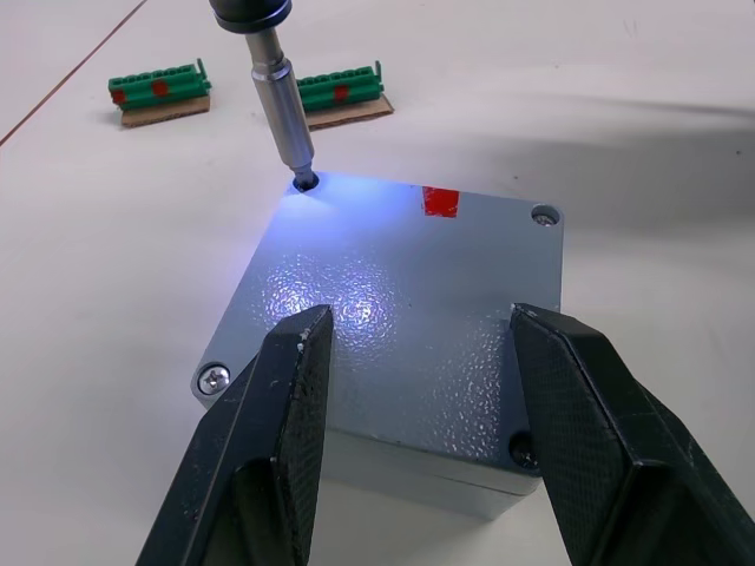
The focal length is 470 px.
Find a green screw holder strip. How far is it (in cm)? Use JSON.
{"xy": [355, 85], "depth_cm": 23.1}
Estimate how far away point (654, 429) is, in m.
0.06
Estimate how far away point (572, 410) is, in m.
0.07
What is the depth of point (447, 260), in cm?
11.3
